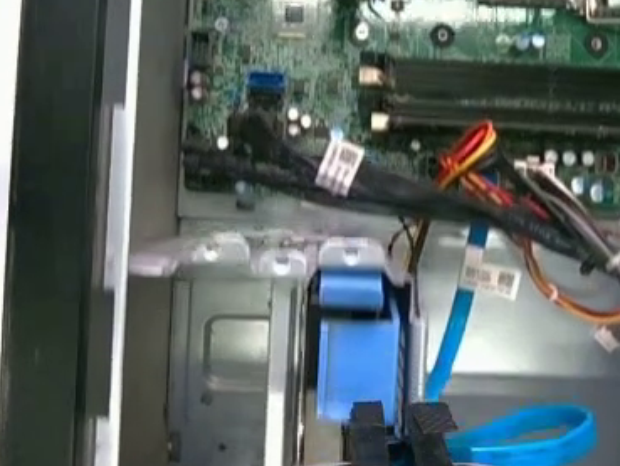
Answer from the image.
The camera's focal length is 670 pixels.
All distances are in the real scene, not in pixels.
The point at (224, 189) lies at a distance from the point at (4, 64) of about 13 centimetres.
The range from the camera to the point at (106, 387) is 17 centimetres.
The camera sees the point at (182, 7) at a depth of 30 centimetres.
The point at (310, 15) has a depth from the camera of 31 centimetres.
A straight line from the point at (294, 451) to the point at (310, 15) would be 20 centimetres long.
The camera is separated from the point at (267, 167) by 26 centimetres.
